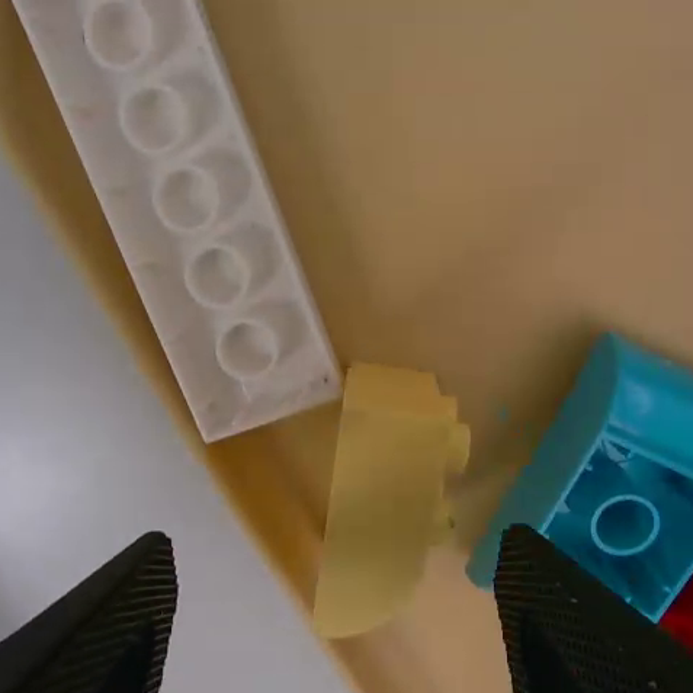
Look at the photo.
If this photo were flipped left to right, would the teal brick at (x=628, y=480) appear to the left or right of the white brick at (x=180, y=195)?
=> left
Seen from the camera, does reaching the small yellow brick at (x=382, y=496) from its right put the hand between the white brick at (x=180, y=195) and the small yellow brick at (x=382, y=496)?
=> no
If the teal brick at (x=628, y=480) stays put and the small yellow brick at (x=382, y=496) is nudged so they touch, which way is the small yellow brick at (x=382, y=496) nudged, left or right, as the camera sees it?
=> right
